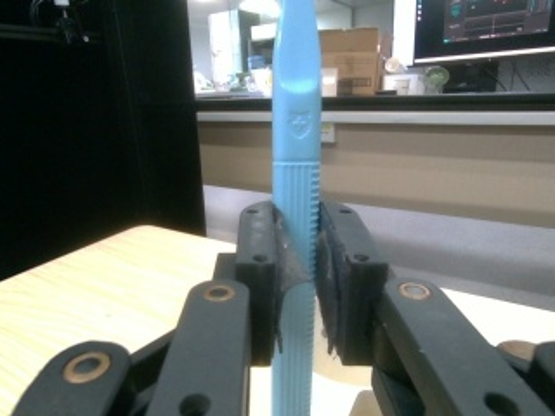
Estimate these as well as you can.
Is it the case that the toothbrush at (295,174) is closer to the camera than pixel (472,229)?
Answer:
yes
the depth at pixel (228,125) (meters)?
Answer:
Around 1.557 meters.
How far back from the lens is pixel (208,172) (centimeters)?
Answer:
Maybe 170.0 centimeters.
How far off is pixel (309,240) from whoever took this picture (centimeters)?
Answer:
9.5 centimeters from the camera.
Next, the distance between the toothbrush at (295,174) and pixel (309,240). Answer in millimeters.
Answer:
About 17 millimeters, straight-line.
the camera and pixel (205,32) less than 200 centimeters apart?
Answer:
no
